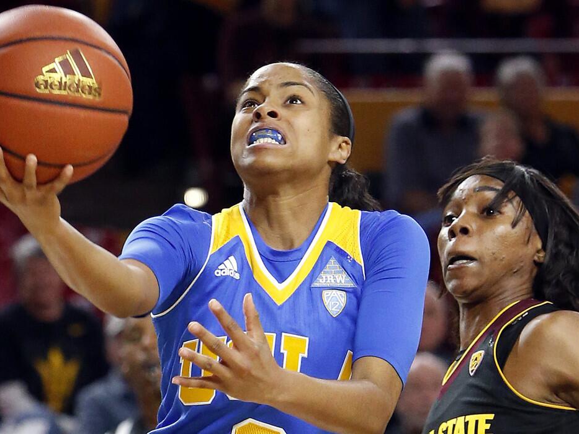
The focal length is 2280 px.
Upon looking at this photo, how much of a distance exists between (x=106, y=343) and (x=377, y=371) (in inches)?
319

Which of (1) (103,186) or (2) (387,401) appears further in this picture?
(1) (103,186)

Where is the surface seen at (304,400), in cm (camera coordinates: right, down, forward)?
(3, 36, 451)

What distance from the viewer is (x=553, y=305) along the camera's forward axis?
6.31m

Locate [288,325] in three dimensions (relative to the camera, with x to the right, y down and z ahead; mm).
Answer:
(-3, 245, 5156)

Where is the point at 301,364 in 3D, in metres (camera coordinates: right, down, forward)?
(0.03, 0.33, 5.11)

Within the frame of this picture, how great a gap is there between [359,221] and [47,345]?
7.47 metres

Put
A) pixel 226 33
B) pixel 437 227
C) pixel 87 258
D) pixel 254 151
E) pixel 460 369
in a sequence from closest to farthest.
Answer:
pixel 87 258, pixel 254 151, pixel 460 369, pixel 437 227, pixel 226 33

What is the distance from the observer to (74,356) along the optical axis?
1295 centimetres

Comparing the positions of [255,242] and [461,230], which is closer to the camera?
[255,242]

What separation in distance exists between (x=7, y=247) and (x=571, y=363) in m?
11.0

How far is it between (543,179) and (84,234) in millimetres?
8676

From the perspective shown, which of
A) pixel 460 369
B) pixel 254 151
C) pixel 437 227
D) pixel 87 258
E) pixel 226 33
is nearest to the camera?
pixel 87 258

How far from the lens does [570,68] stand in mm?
18257

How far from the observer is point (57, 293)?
43.0 feet

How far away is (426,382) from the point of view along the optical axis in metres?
9.91

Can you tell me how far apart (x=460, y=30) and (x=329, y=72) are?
5.61ft

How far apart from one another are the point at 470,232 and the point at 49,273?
663 cm

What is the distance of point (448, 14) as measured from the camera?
18504 mm

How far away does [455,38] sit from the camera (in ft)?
59.7

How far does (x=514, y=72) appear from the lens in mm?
14864

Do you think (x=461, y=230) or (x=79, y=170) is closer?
(x=79, y=170)

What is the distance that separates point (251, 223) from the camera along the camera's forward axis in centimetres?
561
